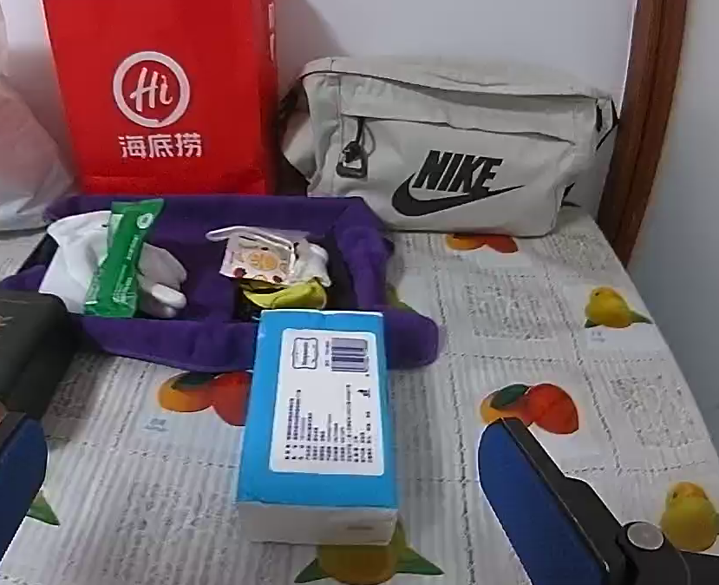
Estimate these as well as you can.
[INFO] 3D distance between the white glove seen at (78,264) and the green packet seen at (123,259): 1.8 in
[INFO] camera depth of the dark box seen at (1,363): 12.3 in
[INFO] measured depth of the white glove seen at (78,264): 16.6 in
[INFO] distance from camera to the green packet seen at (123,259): 16.7 in
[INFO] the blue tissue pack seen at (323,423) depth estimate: 12.2 in
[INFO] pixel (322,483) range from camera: 11.0 in
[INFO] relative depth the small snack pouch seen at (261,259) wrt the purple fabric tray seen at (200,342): 3.0 in
